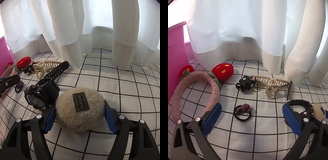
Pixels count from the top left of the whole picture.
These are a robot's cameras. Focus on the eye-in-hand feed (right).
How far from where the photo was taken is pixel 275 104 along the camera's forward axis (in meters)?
0.165

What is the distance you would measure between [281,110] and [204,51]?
26.4 centimetres

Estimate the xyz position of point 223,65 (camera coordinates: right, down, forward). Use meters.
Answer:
(-0.068, -0.039, 0.197)

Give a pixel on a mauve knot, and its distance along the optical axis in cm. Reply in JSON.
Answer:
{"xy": [243, 112], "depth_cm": 14.8}

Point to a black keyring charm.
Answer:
(246, 85)

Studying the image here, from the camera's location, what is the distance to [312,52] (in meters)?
0.112

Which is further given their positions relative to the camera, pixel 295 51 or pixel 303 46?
pixel 295 51

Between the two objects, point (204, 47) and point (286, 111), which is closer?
point (286, 111)

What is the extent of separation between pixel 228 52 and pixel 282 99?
0.239m

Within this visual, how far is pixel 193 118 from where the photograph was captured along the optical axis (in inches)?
4.84

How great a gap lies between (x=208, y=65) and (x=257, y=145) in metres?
0.253

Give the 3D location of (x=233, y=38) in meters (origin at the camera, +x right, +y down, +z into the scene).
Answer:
(-0.051, -0.144, 0.230)

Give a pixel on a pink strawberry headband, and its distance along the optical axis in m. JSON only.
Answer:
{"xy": [195, 91], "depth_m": 0.172}

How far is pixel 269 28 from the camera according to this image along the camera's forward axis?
0.144 meters

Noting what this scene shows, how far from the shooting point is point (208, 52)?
0.196 metres

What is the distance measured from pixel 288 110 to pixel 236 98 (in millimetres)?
118

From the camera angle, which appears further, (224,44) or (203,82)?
(224,44)

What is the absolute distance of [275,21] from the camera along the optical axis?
0.125m

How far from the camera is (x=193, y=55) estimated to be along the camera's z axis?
0.293m

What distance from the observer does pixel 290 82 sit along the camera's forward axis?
7.50 inches
